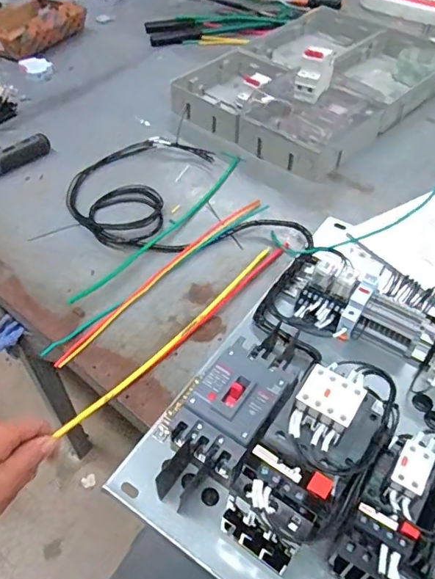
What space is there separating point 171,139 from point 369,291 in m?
0.491

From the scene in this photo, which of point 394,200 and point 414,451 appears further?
point 394,200

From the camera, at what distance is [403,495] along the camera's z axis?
389 mm

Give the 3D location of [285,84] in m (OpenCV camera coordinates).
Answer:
(0.121, -0.370, 0.898)

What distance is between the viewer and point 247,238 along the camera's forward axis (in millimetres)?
746

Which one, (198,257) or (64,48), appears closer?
(198,257)

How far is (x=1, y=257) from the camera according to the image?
0.692 m

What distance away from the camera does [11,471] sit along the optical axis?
416 millimetres

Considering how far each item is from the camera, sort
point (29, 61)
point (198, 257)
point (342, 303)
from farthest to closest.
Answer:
point (29, 61) → point (198, 257) → point (342, 303)

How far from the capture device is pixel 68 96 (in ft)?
3.331

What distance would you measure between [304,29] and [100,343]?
3.001ft

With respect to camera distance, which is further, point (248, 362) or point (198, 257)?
point (198, 257)

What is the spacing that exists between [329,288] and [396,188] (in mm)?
323

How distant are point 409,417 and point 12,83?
3.299 feet

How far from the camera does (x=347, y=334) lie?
58.9 centimetres

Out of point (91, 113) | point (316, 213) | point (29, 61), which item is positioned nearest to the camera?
point (316, 213)

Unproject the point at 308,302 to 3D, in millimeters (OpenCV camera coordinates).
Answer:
(112, 17, 610)

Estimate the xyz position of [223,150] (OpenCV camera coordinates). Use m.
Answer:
(0.009, -0.247, 0.880)

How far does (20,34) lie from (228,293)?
2.752 feet

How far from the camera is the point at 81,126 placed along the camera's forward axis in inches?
36.67

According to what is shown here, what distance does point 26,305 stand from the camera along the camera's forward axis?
2.088ft

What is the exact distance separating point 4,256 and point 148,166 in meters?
0.295

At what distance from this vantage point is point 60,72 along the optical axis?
107.3 centimetres
